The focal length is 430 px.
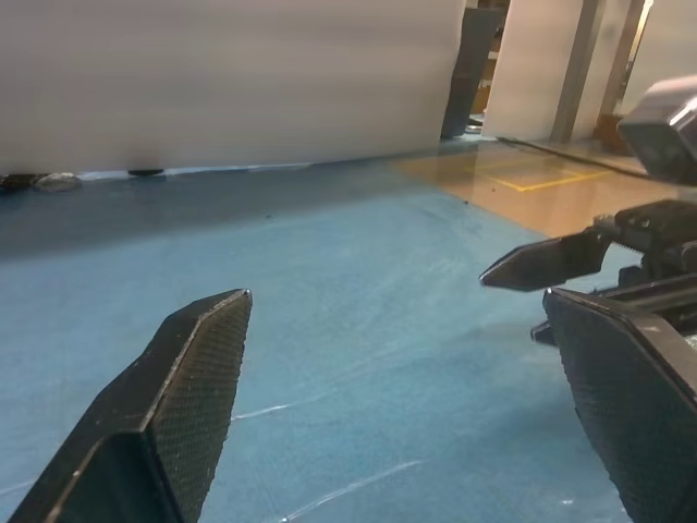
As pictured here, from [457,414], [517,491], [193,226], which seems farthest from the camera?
[193,226]

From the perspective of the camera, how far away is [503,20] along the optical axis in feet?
2.534

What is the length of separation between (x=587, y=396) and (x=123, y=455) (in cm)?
8.3

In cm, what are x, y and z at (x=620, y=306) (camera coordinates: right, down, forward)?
(5.2, 0.8, 8.0)

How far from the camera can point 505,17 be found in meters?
0.768

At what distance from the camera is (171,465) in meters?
0.065

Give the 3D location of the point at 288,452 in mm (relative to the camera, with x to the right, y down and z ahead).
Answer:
(-27, 87, 198)

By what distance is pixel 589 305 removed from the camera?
0.281 feet

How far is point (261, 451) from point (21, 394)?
0.134 metres

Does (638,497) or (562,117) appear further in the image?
(562,117)

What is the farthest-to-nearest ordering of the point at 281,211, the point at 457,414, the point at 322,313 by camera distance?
1. the point at 281,211
2. the point at 322,313
3. the point at 457,414

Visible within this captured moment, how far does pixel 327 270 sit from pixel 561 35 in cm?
76.2

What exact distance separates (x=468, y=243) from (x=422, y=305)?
0.435 feet

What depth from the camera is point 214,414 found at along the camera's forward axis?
81mm

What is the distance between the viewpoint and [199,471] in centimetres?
7.4

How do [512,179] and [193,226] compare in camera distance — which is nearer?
[193,226]

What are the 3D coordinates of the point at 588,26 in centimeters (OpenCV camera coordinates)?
(46.1, -45.3, 79.7)

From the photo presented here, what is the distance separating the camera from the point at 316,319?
11.53 inches

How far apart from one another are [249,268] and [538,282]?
22.1cm

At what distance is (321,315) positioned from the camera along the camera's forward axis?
29.9 centimetres

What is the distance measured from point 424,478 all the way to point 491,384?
7.8cm

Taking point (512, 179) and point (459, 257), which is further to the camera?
point (512, 179)

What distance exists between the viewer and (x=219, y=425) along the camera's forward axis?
0.084 meters
